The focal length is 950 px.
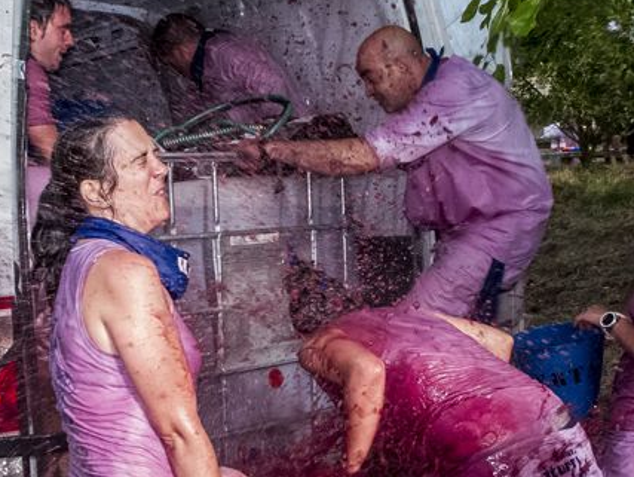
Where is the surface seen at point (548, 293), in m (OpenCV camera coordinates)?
(1.98, 0.47, 8.26)

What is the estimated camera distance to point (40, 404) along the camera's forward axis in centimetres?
261

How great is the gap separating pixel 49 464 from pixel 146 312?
900mm

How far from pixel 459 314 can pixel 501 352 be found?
0.99m

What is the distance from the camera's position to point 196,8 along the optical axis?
15.2 feet

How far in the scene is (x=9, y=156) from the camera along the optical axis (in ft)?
8.38

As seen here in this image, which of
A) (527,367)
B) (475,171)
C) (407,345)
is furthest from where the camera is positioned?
(475,171)

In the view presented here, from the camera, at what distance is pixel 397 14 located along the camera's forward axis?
3.92 m

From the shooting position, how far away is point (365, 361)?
2.33 meters

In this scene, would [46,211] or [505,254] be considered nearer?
[46,211]

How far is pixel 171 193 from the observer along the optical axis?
10.5 feet

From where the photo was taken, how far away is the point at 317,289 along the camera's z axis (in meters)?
3.73

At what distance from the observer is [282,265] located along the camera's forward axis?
11.8 ft

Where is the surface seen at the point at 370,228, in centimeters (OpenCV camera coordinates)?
(22, -4, 400)

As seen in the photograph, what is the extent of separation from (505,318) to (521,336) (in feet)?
2.33

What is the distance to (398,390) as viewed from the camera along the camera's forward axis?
2409mm

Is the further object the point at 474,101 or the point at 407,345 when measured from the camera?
the point at 474,101

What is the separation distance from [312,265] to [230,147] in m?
0.59

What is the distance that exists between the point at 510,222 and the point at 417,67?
2.42 feet

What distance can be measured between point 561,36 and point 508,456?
7.64 ft

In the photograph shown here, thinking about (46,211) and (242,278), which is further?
(242,278)

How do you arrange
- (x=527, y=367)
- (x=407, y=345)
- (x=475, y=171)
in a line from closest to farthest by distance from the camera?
(x=407, y=345), (x=527, y=367), (x=475, y=171)

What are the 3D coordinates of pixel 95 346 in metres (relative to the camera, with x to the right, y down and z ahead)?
(-0.47, 0.23, 2.00)
